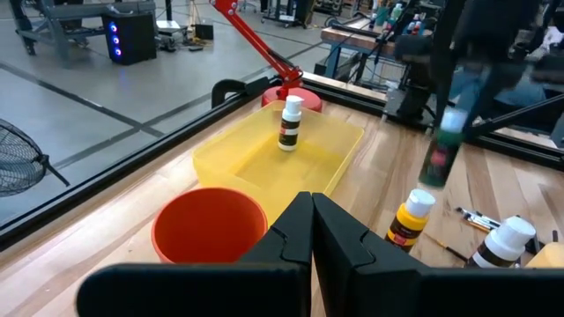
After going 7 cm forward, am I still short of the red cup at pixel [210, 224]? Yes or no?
yes
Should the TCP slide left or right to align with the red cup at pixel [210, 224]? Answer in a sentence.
Horizontally, the red cup at pixel [210, 224] is offset from the gripper to the left.
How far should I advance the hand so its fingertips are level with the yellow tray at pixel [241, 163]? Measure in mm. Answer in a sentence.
The gripper's remaining advance to be level with the yellow tray at pixel [241, 163] is 365 mm.
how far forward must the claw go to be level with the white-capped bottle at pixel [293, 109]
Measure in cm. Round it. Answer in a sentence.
Only counting the approach direction, the white-capped bottle at pixel [293, 109] is forward of the fingertip plane by 40 cm.
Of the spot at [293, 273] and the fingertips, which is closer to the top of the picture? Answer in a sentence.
The fingertips are closer to the top edge than the spot at [293, 273].
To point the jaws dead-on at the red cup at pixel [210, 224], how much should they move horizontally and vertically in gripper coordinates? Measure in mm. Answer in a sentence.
It's 80 mm to the left and 92 mm down in the gripper's frame.
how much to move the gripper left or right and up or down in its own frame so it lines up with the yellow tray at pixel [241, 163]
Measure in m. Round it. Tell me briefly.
You'd move 0.08 m to the left and 0.12 m down.
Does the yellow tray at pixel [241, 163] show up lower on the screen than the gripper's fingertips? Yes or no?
No.
